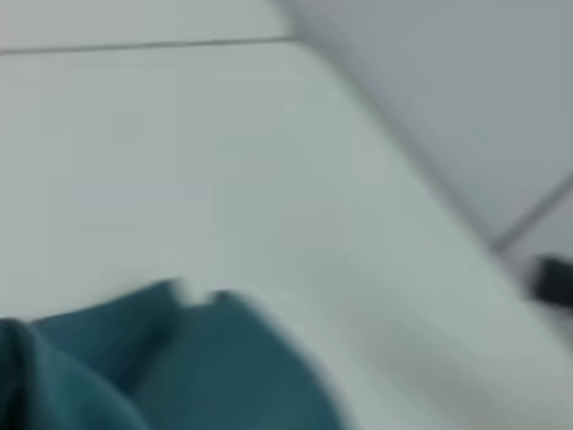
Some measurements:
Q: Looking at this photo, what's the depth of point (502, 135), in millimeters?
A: Roughly 829 millimeters.
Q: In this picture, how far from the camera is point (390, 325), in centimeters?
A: Depth: 67.4 centimeters.
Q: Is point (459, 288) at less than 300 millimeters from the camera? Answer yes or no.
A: no
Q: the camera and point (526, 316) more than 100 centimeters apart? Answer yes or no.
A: no
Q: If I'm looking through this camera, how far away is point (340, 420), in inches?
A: That's 21.4 inches.
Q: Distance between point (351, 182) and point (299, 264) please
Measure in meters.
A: Roughly 0.123 meters.
